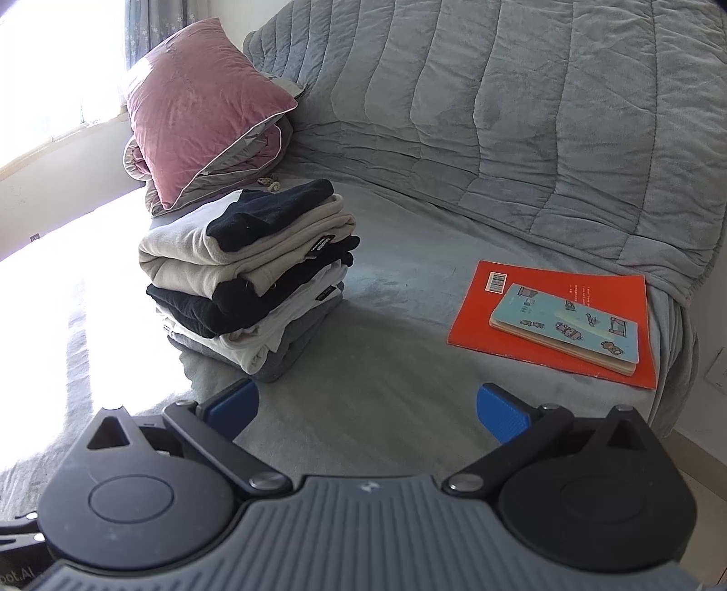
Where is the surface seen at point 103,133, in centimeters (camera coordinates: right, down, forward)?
(-187.2, -119.7, 161.9)

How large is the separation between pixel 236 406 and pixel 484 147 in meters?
0.521

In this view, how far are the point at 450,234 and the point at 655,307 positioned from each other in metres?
0.322

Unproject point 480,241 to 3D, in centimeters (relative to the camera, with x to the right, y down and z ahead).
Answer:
(17.0, -9.1, 48.0)

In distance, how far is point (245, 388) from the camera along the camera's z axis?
0.118m

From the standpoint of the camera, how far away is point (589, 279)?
0.356 m

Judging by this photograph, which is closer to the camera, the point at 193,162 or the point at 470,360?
the point at 470,360

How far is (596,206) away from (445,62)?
1.171 ft

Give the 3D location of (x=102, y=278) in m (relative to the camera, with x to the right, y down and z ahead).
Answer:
(-0.531, -0.047, 0.524)

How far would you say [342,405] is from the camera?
0.896 feet

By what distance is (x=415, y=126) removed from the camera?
567 mm

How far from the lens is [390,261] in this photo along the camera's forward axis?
0.463 meters

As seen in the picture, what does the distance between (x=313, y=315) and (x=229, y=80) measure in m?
0.658

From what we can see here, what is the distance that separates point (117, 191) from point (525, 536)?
2.717 metres

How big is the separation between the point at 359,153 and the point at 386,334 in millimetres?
554

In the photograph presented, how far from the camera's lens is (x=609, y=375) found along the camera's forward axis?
0.833ft

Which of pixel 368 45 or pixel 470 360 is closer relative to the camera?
pixel 470 360

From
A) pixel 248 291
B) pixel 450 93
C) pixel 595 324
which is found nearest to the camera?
pixel 248 291

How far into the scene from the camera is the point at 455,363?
30.0 cm

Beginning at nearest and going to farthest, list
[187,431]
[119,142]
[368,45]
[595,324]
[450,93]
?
[187,431] < [595,324] < [450,93] < [368,45] < [119,142]

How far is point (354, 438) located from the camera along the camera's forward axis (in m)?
0.245

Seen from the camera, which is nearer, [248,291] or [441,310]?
[248,291]

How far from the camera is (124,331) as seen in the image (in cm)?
38.0
